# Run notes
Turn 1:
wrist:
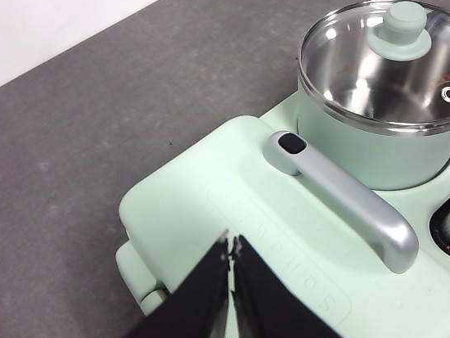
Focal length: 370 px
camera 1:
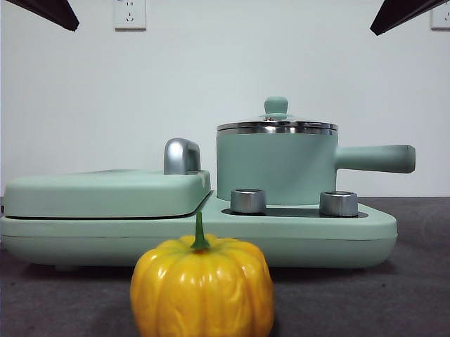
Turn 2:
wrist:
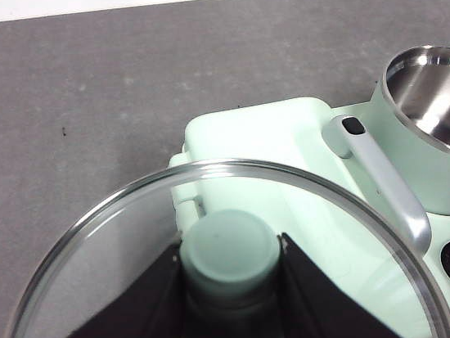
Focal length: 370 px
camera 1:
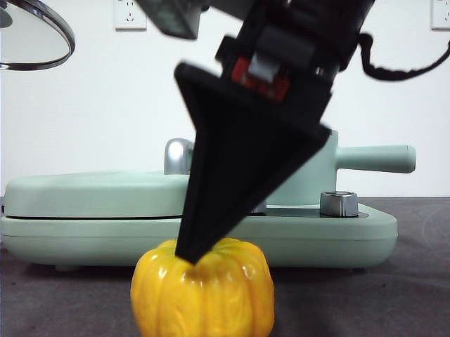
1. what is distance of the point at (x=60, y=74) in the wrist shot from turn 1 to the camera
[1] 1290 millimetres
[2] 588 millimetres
2
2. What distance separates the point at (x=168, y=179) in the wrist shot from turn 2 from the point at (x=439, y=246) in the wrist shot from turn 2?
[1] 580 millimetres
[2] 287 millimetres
2
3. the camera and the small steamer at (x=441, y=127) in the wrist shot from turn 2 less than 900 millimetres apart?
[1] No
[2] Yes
2
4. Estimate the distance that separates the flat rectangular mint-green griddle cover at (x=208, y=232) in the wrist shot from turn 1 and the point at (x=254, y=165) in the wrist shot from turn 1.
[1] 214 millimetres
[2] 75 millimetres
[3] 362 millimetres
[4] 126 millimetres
2
